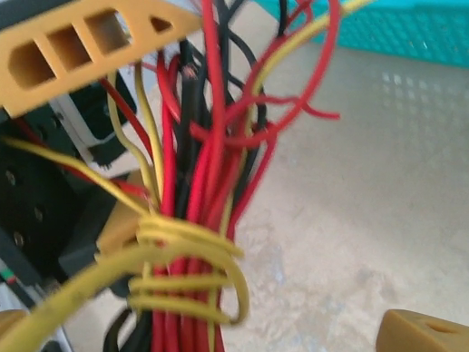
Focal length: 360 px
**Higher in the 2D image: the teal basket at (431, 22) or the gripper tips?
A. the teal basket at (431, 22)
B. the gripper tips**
A. the teal basket at (431, 22)

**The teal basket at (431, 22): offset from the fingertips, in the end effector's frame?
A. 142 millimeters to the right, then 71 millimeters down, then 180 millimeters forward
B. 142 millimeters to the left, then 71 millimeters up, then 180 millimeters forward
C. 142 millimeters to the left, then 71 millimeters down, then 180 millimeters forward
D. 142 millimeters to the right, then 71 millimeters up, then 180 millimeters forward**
D. 142 millimeters to the right, then 71 millimeters up, then 180 millimeters forward

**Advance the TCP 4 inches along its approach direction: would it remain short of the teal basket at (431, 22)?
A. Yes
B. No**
A. Yes

